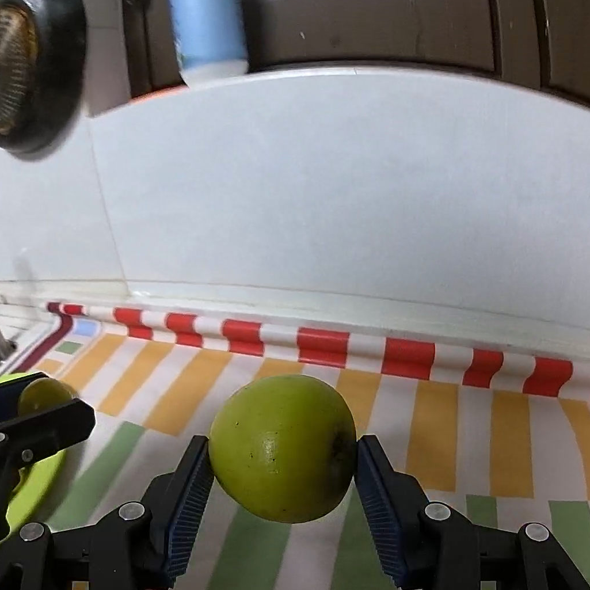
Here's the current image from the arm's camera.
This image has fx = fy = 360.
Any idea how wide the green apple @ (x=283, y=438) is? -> around 4.5 cm
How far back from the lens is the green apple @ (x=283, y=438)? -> around 9.1 cm
